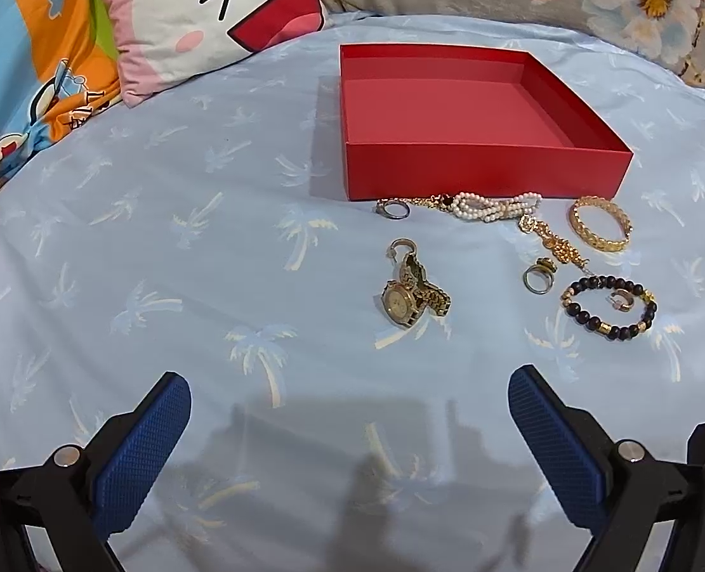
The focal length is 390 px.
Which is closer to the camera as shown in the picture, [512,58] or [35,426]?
[35,426]

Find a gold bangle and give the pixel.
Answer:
[598,224]

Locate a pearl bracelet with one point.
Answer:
(492, 207)

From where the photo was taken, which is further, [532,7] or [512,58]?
[532,7]

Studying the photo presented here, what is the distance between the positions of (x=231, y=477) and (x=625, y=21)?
0.786m

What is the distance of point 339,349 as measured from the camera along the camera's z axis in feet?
0.698

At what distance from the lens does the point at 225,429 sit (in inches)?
7.24

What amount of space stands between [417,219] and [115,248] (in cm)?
23.3

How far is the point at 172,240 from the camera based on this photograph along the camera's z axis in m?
0.267

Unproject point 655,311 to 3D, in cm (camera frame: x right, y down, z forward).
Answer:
(21.3, 2.3, 21.4)

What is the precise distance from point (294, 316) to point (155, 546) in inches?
6.03

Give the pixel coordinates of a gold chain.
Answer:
[553, 242]

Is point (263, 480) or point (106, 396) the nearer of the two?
point (263, 480)

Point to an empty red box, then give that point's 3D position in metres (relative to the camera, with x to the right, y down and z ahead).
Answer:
(473, 125), at (0.123, -0.160, 0.357)

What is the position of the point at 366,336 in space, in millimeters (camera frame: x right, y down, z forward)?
(8, 28, 218)

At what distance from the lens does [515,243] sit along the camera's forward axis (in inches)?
10.15

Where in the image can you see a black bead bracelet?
(608, 309)

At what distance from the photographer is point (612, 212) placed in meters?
0.277

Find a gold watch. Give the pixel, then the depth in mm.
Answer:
(413, 293), 230 mm

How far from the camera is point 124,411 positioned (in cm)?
18.6

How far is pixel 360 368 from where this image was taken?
0.206 meters

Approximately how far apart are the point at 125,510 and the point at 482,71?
0.518 m

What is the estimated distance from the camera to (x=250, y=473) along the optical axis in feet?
0.559
